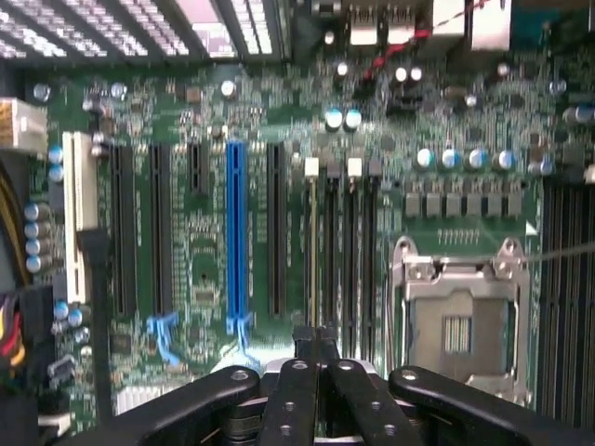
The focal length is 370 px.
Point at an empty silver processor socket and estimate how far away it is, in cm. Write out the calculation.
Location: (460, 321)
Edges: (397, 318), (528, 321)
Size in pixels = sqrt((528 - 397)^2 + (321 - 318)^2) = 131 px
Real size ≈ 7.0 cm
Depth = focal length * real size / size in pixels = 370 * 7.0 / 131 = 19.8 cm
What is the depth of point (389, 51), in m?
0.164
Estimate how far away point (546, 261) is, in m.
0.191
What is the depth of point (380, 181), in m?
0.193
